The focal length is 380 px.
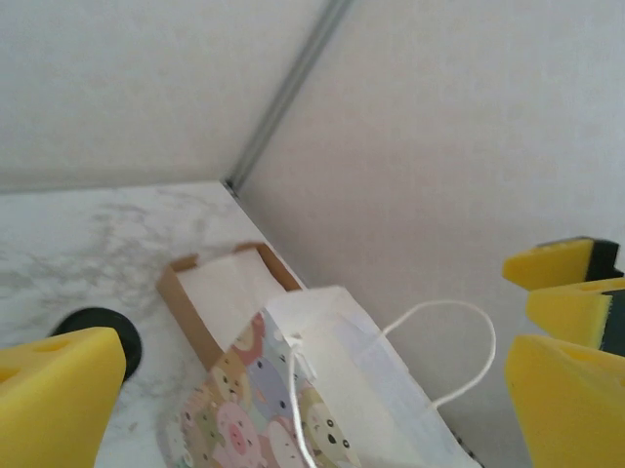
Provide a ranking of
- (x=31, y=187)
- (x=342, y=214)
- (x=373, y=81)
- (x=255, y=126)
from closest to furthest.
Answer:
(x=31, y=187) → (x=373, y=81) → (x=342, y=214) → (x=255, y=126)

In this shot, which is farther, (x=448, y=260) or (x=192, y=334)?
(x=448, y=260)

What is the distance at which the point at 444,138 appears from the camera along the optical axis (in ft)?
2.178

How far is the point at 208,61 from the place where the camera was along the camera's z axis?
64.4cm

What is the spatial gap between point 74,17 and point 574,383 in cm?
59.4

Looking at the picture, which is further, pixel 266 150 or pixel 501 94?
pixel 266 150

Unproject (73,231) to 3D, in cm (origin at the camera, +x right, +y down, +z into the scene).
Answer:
(-36.3, -0.1, 57.9)

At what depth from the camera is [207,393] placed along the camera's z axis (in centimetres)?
36.6

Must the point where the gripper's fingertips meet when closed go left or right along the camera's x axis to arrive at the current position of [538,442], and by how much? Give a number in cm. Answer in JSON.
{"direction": "right", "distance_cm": 4.8}

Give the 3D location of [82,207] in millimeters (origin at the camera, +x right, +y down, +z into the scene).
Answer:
(-374, -41, 621)

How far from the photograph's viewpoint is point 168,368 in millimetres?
512

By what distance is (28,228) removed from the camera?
0.541m

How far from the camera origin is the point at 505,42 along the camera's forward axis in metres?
0.589

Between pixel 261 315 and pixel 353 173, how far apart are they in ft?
1.709

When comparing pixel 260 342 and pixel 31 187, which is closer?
pixel 260 342

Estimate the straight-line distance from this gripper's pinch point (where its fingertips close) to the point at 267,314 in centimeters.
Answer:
21.7

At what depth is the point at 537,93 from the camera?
1.885 feet

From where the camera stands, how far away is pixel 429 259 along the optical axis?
0.713 m

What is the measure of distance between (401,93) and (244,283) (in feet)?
1.455

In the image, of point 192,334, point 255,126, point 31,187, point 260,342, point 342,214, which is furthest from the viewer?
point 255,126

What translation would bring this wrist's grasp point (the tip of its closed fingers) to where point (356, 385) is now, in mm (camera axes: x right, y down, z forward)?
(46, 128, 297)

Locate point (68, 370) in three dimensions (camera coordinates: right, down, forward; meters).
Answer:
(-0.048, 0.028, 0.076)

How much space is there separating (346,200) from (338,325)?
44.6cm

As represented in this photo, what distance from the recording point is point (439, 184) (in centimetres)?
68.1

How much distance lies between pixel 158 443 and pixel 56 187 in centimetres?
43.8

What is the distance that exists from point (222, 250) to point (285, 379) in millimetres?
473

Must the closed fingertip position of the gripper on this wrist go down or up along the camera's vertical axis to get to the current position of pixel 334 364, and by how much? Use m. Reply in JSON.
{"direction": "down", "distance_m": 0.108}
